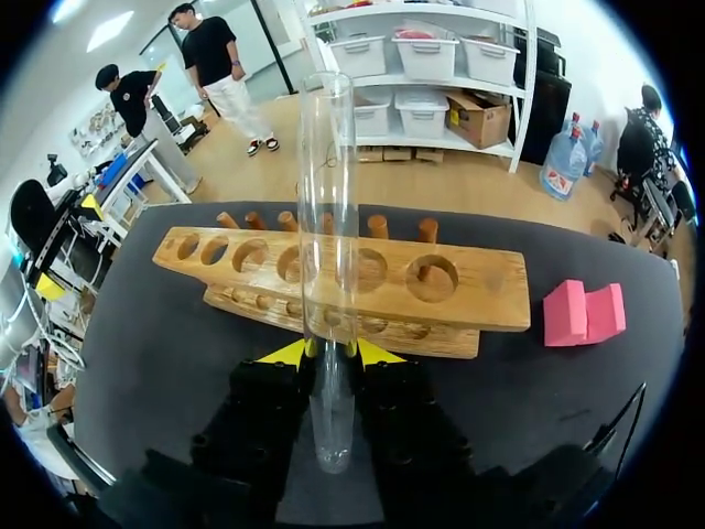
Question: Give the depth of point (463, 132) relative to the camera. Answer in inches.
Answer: 43.1

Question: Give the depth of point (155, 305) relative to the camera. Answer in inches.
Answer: 9.1

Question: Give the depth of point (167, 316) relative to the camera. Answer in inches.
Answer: 8.6

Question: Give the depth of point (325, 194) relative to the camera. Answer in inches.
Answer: 3.9

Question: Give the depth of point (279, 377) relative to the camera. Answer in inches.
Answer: 3.1

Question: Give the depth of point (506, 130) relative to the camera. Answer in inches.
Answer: 38.5

